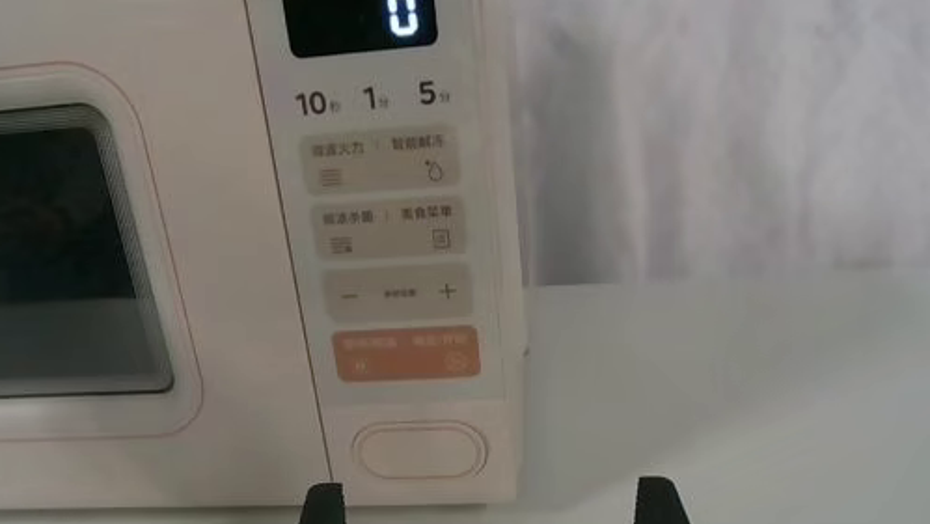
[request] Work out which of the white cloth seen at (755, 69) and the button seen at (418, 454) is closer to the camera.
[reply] The closer one is the button.
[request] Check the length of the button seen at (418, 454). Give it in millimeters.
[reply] Probably 58 millimeters.
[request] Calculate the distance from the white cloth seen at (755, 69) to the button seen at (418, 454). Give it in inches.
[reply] Close to 17.6 inches.
